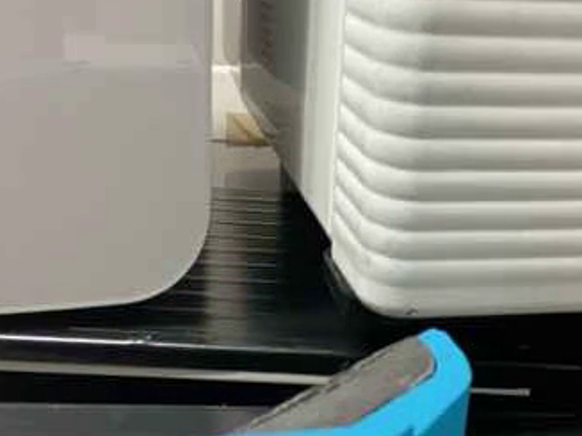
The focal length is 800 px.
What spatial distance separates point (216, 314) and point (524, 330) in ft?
0.384

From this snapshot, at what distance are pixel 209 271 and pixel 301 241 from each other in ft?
0.181

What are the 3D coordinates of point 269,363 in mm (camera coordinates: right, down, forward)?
(-8, 53, 290)

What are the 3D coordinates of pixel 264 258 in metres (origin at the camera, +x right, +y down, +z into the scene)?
(-0.012, 0.018, 0.362)

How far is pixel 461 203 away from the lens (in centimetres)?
23.4

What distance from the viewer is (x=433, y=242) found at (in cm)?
23.9

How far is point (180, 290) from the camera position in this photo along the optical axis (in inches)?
13.01

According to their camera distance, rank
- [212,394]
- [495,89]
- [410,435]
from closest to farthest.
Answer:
[410,435] → [495,89] → [212,394]

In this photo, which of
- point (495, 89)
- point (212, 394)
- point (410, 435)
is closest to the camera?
point (410, 435)

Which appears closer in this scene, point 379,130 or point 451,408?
point 451,408

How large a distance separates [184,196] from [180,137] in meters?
0.022

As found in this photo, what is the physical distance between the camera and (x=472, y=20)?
21.3 cm

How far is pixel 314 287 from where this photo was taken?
33.8cm

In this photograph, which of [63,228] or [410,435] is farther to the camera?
[63,228]

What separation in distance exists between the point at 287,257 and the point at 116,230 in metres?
0.100

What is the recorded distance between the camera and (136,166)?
277mm

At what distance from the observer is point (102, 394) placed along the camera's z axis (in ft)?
0.972

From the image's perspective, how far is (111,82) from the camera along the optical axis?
26.3 cm

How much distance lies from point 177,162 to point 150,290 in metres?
0.051

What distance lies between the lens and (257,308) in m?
0.319

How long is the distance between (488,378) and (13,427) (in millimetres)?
160

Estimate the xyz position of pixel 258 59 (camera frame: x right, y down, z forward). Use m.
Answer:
(-0.017, -0.083, 0.429)

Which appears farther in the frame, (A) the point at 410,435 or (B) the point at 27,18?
(B) the point at 27,18
